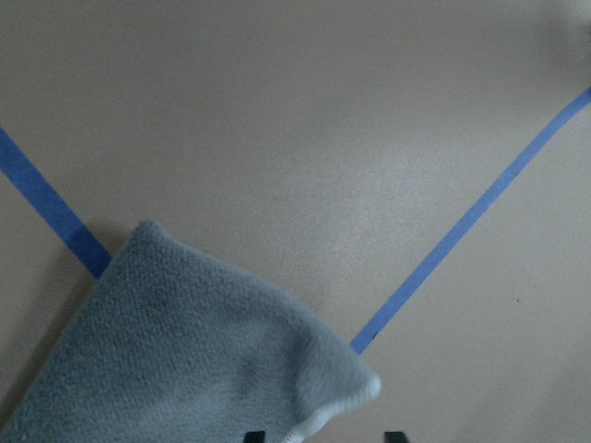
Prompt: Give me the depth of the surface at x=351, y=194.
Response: Roughly 23.8 cm.

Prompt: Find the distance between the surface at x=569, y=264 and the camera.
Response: Roughly 32.5 cm.

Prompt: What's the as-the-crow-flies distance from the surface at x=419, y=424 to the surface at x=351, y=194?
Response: Roughly 14.5 cm.

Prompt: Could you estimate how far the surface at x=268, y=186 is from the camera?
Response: Roughly 21.6 cm.

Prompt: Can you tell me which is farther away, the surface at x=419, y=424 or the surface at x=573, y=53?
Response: The surface at x=573, y=53.

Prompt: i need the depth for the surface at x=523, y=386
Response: Roughly 30.0 cm.

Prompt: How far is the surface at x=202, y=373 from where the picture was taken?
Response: Roughly 19.3 cm.

